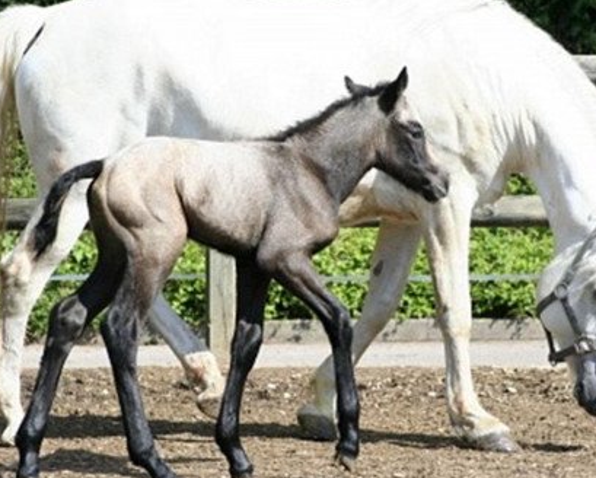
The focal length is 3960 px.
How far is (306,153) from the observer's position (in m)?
14.0

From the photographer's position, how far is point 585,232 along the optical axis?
15387 millimetres

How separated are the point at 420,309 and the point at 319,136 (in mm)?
7595

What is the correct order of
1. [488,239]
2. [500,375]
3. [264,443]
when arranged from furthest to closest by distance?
[488,239]
[500,375]
[264,443]

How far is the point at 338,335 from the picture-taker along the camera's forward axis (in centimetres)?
1374

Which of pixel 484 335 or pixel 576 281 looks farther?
pixel 484 335

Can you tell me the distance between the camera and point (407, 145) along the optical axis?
46.3 feet

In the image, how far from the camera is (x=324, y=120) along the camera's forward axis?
46.2ft

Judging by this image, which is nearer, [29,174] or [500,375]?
[500,375]

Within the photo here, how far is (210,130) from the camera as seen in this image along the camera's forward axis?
15807 millimetres

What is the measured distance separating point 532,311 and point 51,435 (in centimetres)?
577

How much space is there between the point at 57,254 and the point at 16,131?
1027 mm

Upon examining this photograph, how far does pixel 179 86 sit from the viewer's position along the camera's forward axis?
15.8 m

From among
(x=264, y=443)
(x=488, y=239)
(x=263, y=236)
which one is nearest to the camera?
(x=263, y=236)

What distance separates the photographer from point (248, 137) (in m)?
15.7

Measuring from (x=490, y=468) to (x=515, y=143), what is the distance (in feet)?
5.10

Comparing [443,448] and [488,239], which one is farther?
[488,239]

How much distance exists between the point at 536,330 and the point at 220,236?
731 cm

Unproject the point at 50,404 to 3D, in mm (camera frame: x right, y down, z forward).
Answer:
(-861, 575, 13759)

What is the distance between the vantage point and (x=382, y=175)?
51.9ft

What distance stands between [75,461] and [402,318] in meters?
6.24

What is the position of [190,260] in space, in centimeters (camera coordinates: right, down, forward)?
(-61, 12, 2250)

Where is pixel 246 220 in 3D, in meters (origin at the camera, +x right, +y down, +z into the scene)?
(-0.17, -0.06, 13.56)
